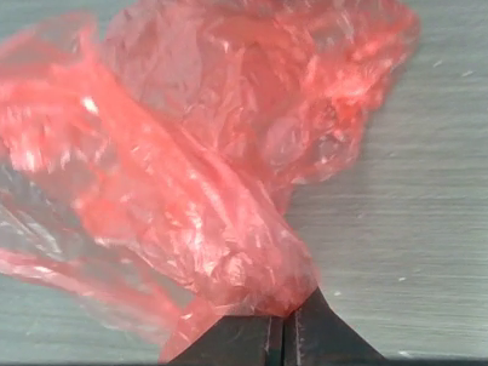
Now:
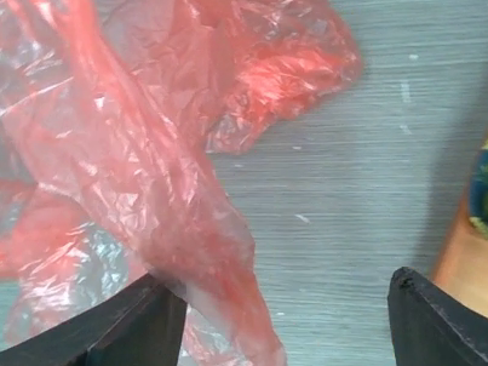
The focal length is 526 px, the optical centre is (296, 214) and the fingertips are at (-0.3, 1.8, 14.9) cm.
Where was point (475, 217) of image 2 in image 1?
out of view
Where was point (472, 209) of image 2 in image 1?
out of view
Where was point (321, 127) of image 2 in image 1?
[428, 259]
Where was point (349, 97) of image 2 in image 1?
[458, 228]
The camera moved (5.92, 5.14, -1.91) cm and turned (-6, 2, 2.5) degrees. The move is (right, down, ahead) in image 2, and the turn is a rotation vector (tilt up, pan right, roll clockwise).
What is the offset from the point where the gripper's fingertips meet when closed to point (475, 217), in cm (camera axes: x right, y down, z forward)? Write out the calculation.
Match in image 1: out of view, so can't triangulate
Depth by eye ≈ 29.2 cm
Right of the camera = (x − centre x) × depth ÷ focal length = (475 − 296) × 29.2 ÷ 526 = 9.9 cm
Down from the camera = (y − centre y) × depth ÷ focal length = (217 − 214) × 29.2 ÷ 526 = 0.2 cm
From the fingertips = (right, down, depth) − fingertips = (9.9, 0.2, 29.2) − (-0.3, 1.8, 14.9) = (10.2, -1.6, 14.3) cm
Would the fingertips close on that exact spot? no
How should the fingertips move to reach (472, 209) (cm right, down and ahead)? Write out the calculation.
Match in image 1: out of view, so can't triangulate
Depth by eye ≈ 29.6 cm
Right of the camera = (x − centre x) × depth ÷ focal length = (472 − 296) × 29.6 ÷ 526 = 9.9 cm
Down from the camera = (y − centre y) × depth ÷ focal length = (209 − 214) × 29.6 ÷ 526 = -0.3 cm
From the fingertips = (right, down, depth) − fingertips = (9.9, -0.3, 29.6) − (-0.3, 1.8, 14.9) = (10.2, -2.1, 14.7) cm
Would the fingertips close on that exact spot? no
